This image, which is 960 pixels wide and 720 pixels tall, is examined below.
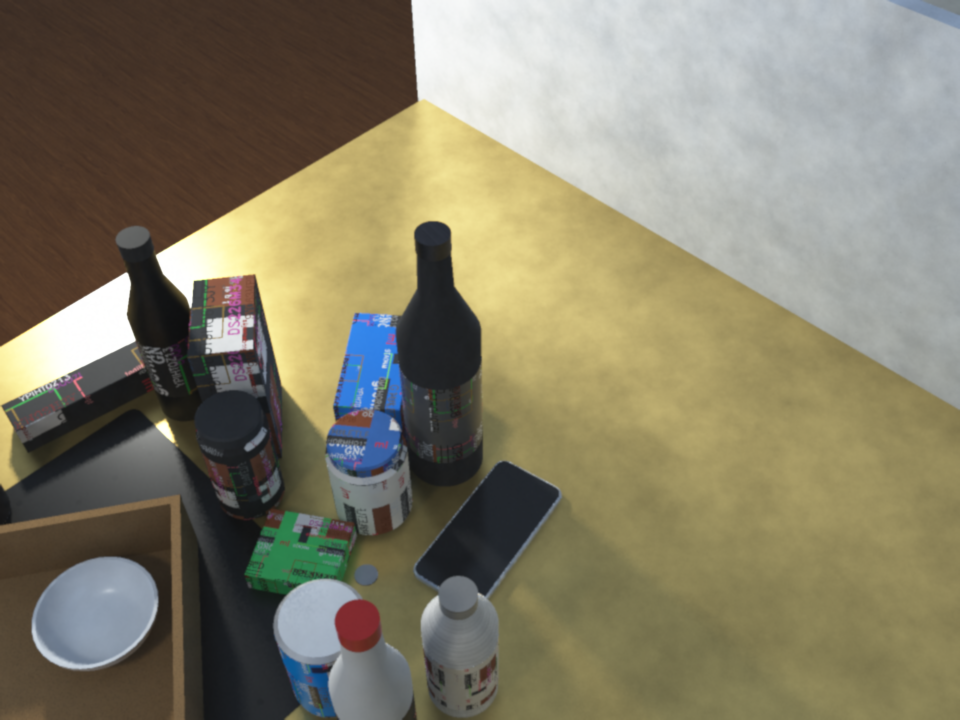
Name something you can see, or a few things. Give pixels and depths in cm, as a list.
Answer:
- bottle [440, 368]: 90.1 cm

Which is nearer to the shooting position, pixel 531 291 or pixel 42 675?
pixel 42 675

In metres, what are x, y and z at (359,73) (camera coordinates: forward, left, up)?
(3.057, 0.353, 0.840)

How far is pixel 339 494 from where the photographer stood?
95.8 cm

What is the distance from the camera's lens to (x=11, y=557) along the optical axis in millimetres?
946

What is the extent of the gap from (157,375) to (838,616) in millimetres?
687

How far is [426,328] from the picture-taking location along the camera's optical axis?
883 millimetres

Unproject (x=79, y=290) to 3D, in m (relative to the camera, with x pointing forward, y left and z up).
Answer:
(2.470, 0.949, 0.165)

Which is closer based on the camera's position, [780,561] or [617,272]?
[780,561]

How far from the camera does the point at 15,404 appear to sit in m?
1.063

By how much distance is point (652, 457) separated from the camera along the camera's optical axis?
105.6 centimetres

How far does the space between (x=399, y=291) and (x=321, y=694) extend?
51.5 centimetres

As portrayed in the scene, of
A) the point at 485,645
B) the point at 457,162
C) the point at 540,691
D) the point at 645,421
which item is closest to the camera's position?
the point at 485,645

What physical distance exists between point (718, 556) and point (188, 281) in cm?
68.1

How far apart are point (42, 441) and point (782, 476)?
0.752m

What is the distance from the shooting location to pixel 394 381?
1.030m

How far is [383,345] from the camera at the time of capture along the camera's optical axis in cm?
106.2

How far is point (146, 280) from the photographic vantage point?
0.961 metres
